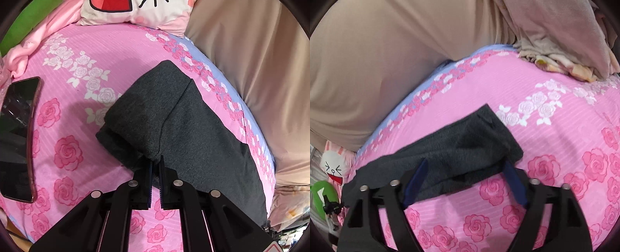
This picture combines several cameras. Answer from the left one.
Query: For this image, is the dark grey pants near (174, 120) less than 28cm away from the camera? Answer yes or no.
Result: Yes.
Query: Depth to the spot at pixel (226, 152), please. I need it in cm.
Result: 21.6
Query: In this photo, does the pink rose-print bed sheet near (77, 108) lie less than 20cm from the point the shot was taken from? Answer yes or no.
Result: Yes.
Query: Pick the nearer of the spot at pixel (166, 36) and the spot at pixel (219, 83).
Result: spot at pixel (166, 36)
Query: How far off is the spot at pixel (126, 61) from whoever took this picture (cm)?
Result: 18.4
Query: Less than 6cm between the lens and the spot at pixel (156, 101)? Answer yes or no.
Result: No.
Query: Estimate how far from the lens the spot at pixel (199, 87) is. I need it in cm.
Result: 26.5
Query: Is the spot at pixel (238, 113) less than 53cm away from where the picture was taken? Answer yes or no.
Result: Yes.
